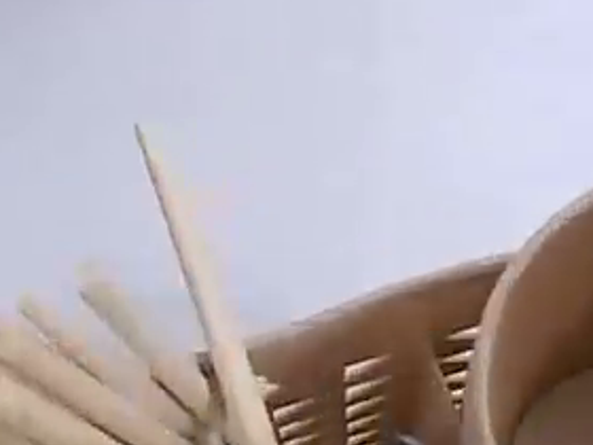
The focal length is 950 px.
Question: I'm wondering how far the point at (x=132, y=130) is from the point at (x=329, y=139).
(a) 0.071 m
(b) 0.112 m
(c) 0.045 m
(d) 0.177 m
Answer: (a) 0.071 m

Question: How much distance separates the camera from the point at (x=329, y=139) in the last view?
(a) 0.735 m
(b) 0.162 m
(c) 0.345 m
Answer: (c) 0.345 m

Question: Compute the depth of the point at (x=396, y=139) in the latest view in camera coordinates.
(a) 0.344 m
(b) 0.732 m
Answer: (a) 0.344 m

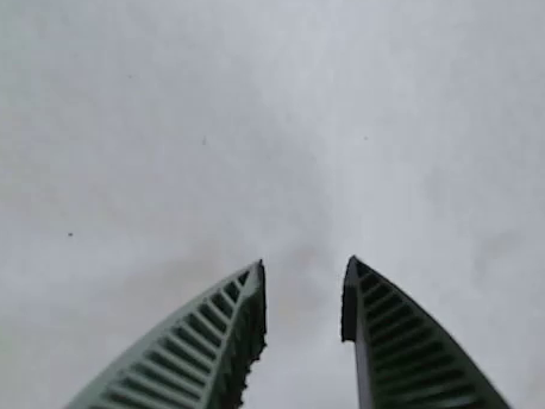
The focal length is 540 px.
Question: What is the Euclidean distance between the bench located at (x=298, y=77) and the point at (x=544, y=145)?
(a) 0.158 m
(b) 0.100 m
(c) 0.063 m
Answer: (c) 0.063 m

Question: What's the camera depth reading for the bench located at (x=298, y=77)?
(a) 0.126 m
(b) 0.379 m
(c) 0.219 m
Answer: (a) 0.126 m

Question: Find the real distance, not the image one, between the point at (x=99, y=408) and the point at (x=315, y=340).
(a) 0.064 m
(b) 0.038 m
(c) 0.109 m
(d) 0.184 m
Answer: (a) 0.064 m

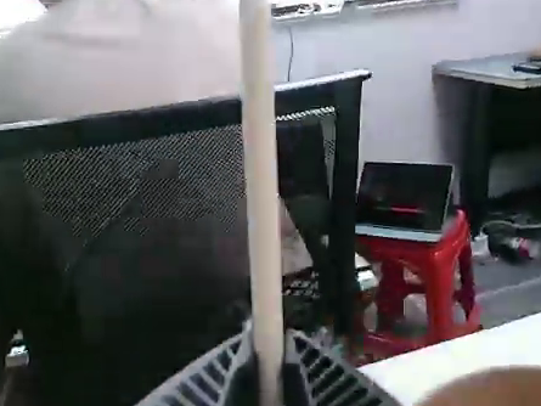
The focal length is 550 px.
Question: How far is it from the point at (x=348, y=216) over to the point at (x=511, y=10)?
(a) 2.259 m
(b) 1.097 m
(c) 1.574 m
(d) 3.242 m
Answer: (a) 2.259 m

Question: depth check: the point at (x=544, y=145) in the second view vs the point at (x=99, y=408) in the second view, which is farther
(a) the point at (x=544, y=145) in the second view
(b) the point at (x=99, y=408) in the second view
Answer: (a) the point at (x=544, y=145) in the second view

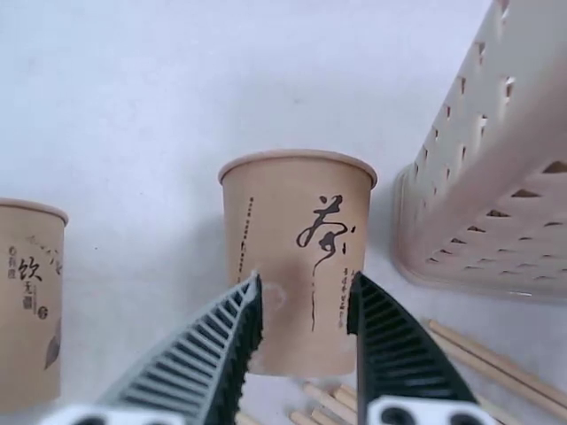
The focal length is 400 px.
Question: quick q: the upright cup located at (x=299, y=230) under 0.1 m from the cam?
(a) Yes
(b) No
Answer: (b) No

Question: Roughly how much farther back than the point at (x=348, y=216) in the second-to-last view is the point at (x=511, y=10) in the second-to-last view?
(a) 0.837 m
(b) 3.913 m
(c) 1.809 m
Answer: (c) 1.809 m

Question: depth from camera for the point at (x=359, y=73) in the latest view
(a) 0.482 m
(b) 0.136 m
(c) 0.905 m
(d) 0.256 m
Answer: (d) 0.256 m

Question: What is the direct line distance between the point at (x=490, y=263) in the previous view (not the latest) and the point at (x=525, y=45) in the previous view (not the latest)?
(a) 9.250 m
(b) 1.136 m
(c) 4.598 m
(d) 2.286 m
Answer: (b) 1.136 m

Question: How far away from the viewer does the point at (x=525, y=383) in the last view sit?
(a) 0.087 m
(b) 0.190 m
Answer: (b) 0.190 m

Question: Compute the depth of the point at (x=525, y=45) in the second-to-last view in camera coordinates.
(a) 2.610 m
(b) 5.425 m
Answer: (a) 2.610 m

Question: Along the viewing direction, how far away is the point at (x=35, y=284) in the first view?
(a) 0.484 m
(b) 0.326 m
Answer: (b) 0.326 m

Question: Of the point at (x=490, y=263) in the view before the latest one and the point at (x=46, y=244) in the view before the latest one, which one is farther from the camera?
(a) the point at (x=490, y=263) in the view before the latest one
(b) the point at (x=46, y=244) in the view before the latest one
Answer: (a) the point at (x=490, y=263) in the view before the latest one

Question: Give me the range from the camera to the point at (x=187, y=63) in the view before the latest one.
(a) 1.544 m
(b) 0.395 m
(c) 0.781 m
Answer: (c) 0.781 m

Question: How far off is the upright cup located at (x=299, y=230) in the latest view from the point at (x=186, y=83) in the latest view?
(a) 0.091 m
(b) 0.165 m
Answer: (b) 0.165 m

